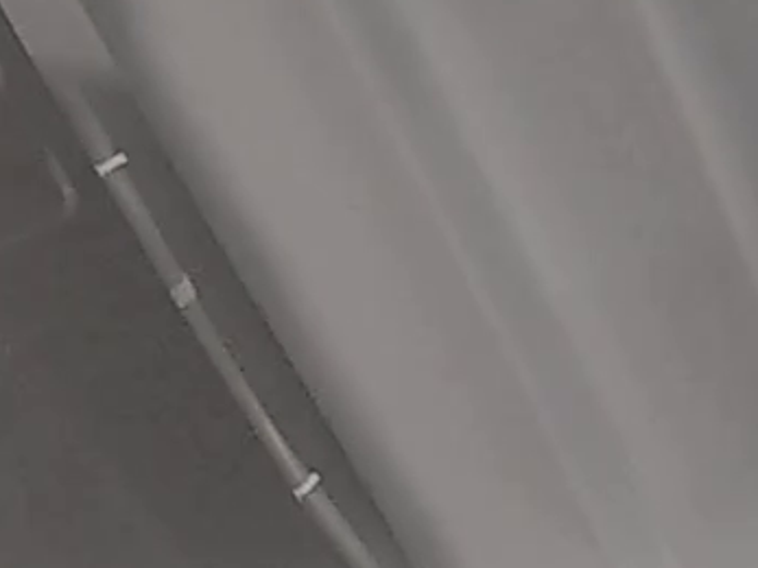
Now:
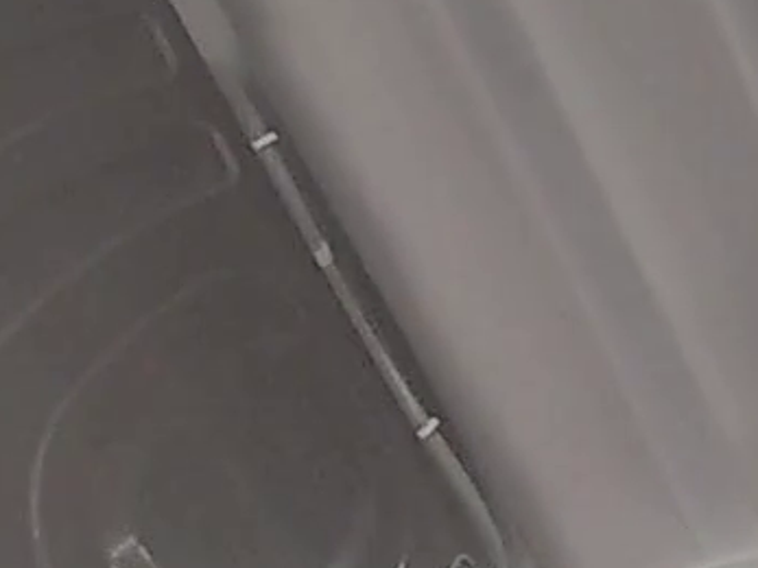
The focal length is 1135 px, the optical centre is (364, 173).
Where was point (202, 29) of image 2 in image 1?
[44, 37]
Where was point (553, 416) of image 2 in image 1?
[461, 457]
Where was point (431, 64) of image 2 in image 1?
[320, 68]
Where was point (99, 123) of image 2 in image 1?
out of view
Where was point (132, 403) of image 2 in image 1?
out of view
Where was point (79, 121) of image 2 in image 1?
out of view
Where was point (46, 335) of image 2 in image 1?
out of view
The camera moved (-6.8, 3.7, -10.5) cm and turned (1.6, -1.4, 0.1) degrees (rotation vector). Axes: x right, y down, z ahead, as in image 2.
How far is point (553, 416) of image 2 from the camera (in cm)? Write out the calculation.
Match in image 1: (461, 457)
Lens distortion: small
Without the rotation = (461, 457) rotated by (-1.6, 1.4, -0.1) degrees = (490, 491)
Disparity in y = 491 − 416 = 75 px
Pixels from centre = 491 − 173 = 318 px
Depth = (focal length × move down − pixels from centre × move ahead) ÷ disparity = (1135 × 3.7 − 318 × (-10.5)) ÷ 75 = (4199.5 − (-3339)) ÷ 75 = 7538.5 ÷ 75 = 100.5 cm
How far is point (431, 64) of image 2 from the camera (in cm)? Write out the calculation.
Match in image 1: (320, 68)
Lens distortion: small
Without the rotation = (320, 68) rotated by (-1.6, 1.4, -0.1) degrees = (348, 100)
Disparity in x = 348 − 431 = -83 px
Pixels from centre = 348 − 364 = -16 px
Depth = (focal length × move right − pixels from centre × move ahead) ÷ disparity = (1135 × (-6.8) − (-16) × (-10.5)) ÷ (-83) = (-7718 − 168) ÷ (-83) = -7886 ÷ (-83) = 95.0 cm
